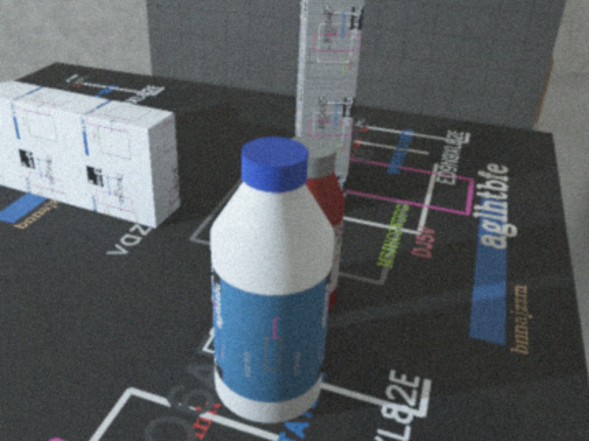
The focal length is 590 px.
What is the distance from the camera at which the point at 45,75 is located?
753 millimetres

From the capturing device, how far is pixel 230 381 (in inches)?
12.17

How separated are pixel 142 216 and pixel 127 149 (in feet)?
0.188

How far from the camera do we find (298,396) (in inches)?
12.26

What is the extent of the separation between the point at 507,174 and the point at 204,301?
326 millimetres

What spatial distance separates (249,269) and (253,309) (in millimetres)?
22

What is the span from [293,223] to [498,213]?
0.968 ft

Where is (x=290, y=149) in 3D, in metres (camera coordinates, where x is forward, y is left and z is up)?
(0.266, 0.002, 0.032)

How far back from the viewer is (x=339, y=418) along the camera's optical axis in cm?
32.0

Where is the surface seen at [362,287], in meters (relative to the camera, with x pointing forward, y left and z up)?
(0.414, -0.046, -0.046)

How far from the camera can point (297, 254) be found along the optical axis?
0.867ft

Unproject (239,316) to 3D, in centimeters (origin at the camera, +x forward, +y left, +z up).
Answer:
(28.1, 2.6, -4.5)

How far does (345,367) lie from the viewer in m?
0.350

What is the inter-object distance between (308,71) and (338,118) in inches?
1.72

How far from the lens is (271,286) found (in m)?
0.267

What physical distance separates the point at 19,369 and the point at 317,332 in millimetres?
174

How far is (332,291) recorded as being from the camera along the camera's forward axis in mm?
385

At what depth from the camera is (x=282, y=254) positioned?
0.861 feet
